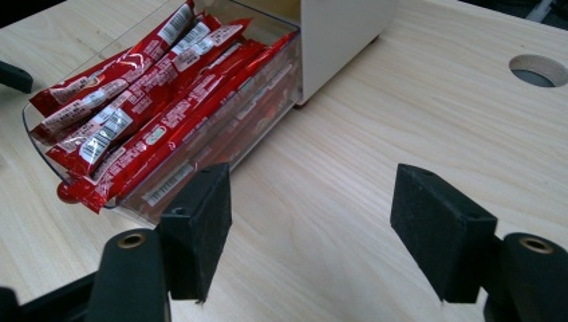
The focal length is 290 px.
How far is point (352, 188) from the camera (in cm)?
21.4
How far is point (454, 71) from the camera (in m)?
0.28
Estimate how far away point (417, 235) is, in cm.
8.8
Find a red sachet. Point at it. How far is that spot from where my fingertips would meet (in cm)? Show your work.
Where the fingertips would meet: at (306, 177), depth ≈ 11.2 cm
Red sachet: at (95, 189), depth ≈ 15.5 cm
Ahead = object depth − fingertip depth = 15.5 − 11.2 = 4.3 cm
Right of the fingertips ≈ -10.9 cm
Down from the fingertips ≈ 0.9 cm
Total distance = √(ahead² + right² + down²) = √(4.3² + (-10.9)² + 0.9²) = 11.8 cm
